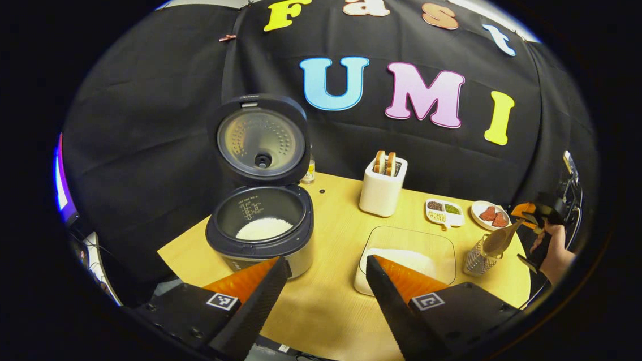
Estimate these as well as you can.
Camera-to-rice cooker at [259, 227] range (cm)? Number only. 46.5
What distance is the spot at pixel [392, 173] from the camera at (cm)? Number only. 53.9
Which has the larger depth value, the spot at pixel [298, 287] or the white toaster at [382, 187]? white toaster at [382, 187]
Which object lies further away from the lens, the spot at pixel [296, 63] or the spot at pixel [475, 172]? spot at pixel [296, 63]
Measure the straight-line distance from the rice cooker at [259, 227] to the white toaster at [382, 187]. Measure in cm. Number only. 38.5
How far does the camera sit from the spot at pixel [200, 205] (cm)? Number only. 88.5
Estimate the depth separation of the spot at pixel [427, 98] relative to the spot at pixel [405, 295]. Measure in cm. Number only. 52.8
